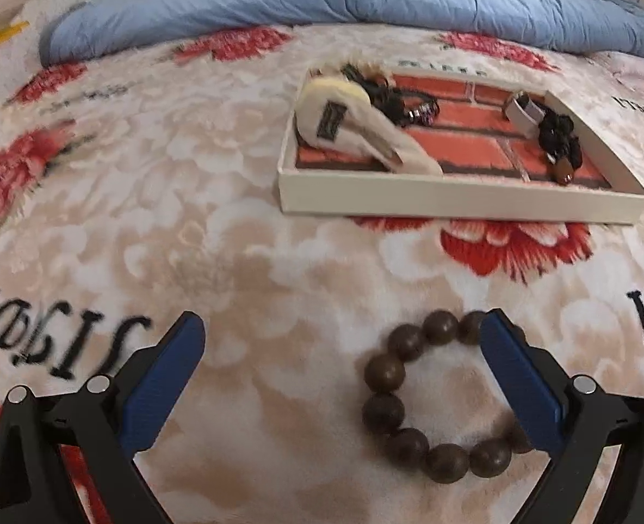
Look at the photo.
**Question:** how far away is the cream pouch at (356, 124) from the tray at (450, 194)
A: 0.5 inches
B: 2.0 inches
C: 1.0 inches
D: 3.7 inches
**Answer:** D

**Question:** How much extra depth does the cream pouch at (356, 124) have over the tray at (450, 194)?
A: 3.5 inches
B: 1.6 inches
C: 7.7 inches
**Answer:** B

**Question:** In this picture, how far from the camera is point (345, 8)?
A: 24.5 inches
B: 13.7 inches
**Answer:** A

